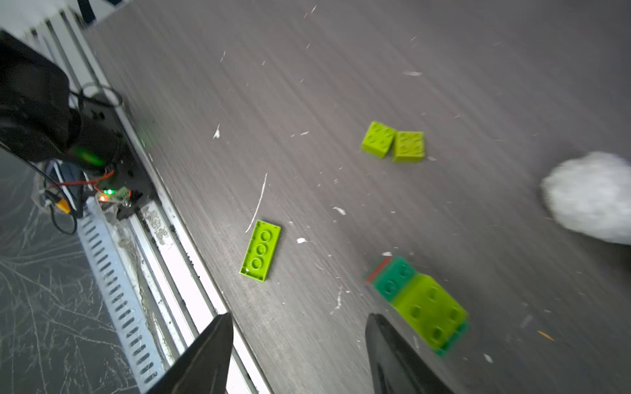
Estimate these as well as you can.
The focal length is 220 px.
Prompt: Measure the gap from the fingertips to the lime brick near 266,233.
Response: ~190 mm

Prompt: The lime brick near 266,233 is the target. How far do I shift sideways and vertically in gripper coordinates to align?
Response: 49 mm left; 73 mm down

